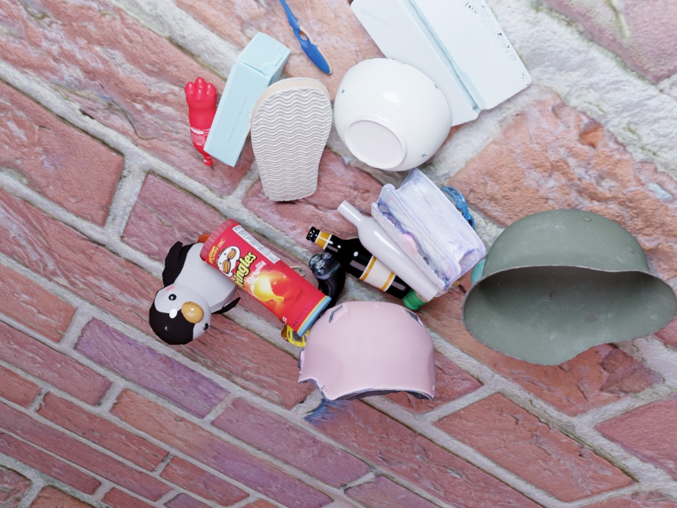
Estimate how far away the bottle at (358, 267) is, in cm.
102.9
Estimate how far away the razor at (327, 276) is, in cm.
110.7
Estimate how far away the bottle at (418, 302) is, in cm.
104.2
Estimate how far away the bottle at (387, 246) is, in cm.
98.1
